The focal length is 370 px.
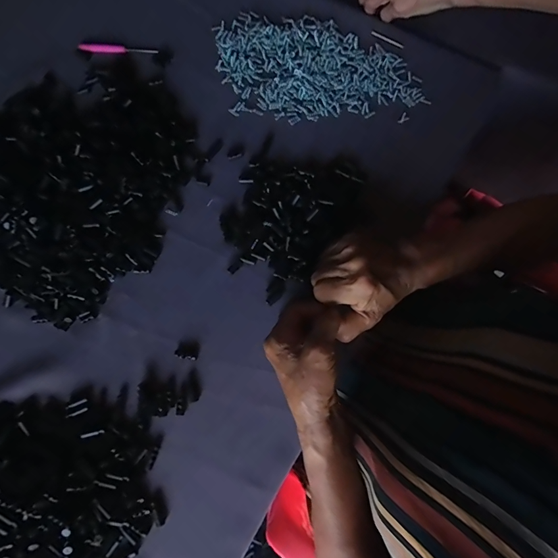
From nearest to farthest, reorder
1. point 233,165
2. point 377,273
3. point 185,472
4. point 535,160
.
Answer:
1. point 377,273
2. point 185,472
3. point 233,165
4. point 535,160

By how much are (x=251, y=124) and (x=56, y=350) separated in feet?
1.150

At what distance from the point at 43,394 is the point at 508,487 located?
433 millimetres

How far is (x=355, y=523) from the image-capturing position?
311 mm

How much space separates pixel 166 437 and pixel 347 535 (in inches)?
7.90

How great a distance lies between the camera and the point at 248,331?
40.8 cm

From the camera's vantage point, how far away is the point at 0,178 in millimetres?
420

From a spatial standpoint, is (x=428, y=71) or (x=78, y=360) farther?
(x=428, y=71)

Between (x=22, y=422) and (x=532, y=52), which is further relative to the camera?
(x=532, y=52)

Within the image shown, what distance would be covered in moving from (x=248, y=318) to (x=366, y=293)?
0.142 metres

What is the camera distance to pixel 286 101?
18.26 inches

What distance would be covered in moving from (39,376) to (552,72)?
0.716 m

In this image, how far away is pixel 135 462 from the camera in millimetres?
380

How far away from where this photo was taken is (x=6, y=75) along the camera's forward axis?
49.1cm

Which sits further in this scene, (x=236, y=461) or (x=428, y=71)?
(x=428, y=71)

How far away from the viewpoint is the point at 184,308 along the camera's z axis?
416 mm

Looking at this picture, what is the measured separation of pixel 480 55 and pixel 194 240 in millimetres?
439

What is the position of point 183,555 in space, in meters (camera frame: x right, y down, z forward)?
(-0.096, 0.279, 0.373)

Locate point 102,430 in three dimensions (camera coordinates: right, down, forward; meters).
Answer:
(-0.184, 0.158, 0.384)

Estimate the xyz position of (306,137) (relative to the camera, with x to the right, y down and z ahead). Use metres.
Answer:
(0.034, -0.173, 0.452)

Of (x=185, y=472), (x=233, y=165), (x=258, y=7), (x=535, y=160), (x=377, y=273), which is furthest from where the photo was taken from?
(x=535, y=160)

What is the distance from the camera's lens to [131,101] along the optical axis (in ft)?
1.501

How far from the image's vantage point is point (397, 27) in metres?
0.479
